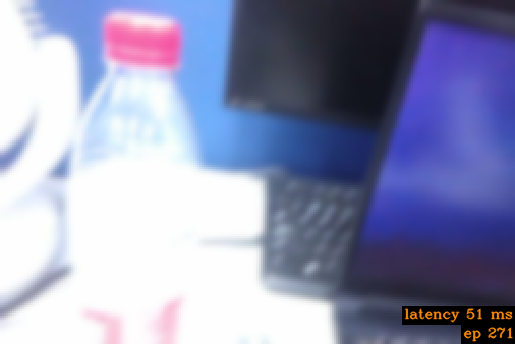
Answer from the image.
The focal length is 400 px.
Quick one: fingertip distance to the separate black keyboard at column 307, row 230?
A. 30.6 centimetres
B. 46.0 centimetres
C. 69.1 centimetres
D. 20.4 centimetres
A
